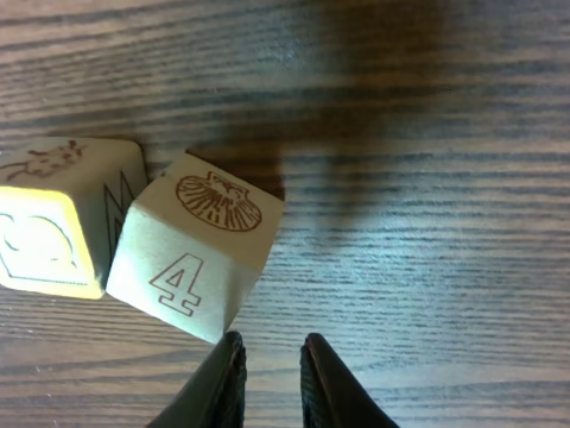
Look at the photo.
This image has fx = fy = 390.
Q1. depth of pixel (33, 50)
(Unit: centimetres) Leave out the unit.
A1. 9.3

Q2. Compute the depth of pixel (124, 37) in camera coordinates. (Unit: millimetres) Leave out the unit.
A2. 88

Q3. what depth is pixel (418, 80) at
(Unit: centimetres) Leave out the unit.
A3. 8.4

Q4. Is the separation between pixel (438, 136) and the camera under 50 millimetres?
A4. no

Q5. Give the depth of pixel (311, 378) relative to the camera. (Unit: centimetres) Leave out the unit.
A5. 8.2

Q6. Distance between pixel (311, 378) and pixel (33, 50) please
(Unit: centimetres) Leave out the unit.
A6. 10.3

